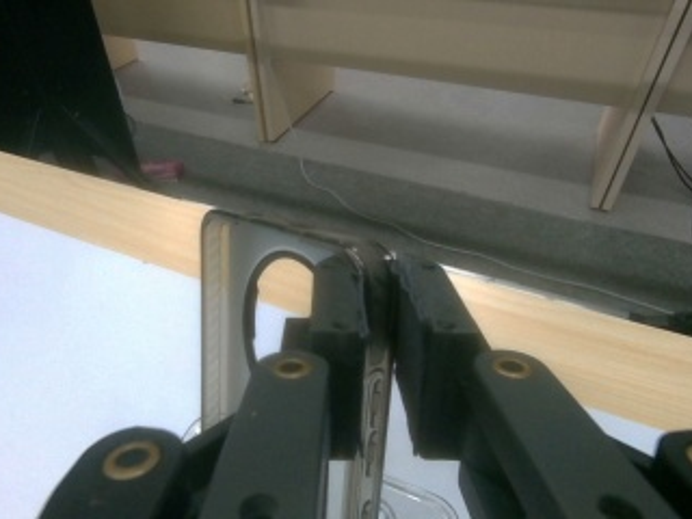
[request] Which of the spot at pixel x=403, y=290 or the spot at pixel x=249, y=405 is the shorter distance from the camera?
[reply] The nearer one is the spot at pixel x=249, y=405.
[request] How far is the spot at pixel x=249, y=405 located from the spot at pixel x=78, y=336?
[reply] Estimated: 28.6 cm.
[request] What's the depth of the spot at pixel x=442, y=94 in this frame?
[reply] Roughly 214.5 cm.
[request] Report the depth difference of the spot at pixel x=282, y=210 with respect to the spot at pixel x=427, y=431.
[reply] It's 143.2 cm farther away.
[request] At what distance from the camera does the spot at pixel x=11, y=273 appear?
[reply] The camera is 34.1 cm from the spot at pixel x=11, y=273.
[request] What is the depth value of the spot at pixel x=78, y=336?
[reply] Estimated at 29.7 cm.
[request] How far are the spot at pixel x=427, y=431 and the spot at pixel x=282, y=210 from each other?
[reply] Somewhere around 146.0 cm.
